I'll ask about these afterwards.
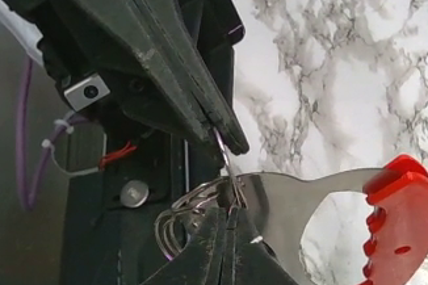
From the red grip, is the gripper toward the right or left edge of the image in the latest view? left
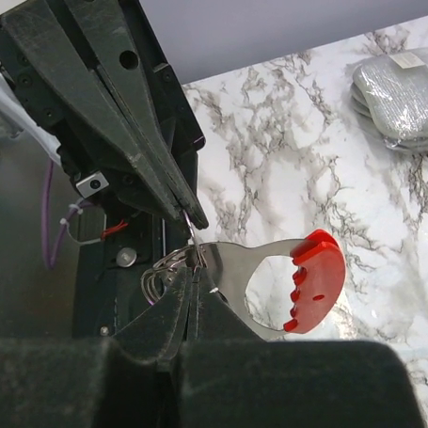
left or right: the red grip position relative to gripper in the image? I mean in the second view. right
